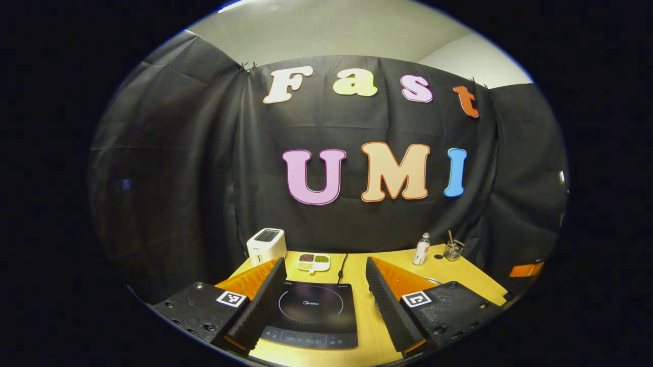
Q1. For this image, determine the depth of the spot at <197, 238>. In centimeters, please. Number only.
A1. 49.3

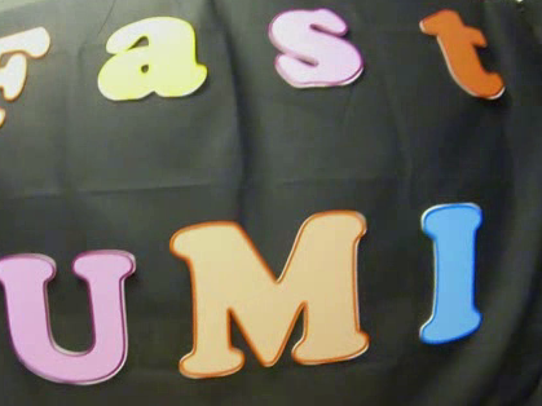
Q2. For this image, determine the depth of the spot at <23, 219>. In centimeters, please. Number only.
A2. 60.5

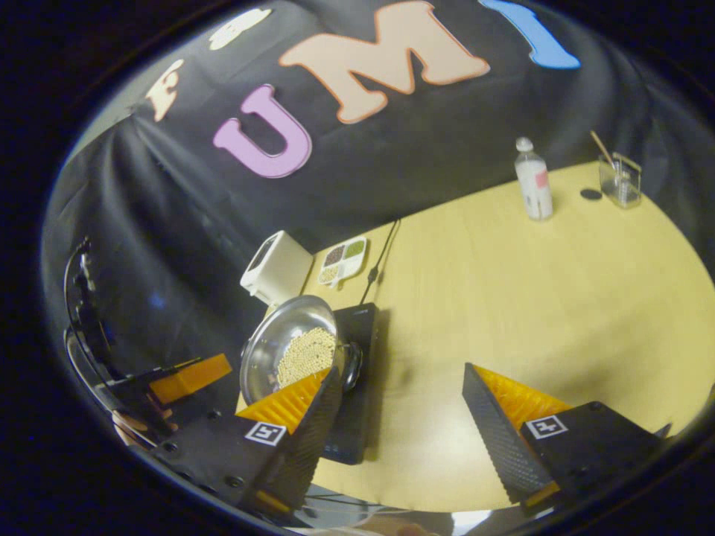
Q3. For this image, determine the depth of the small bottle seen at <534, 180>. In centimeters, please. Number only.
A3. 31.4

